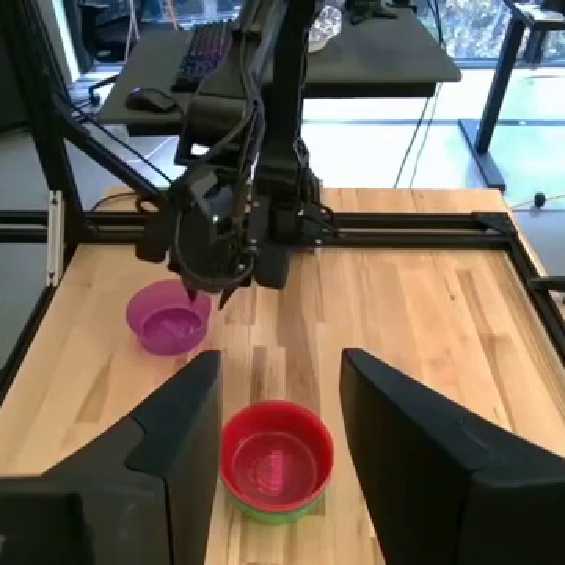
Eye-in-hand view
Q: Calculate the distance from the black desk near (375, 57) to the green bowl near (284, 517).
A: 40.8 in
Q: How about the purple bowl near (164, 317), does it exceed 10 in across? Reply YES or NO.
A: NO
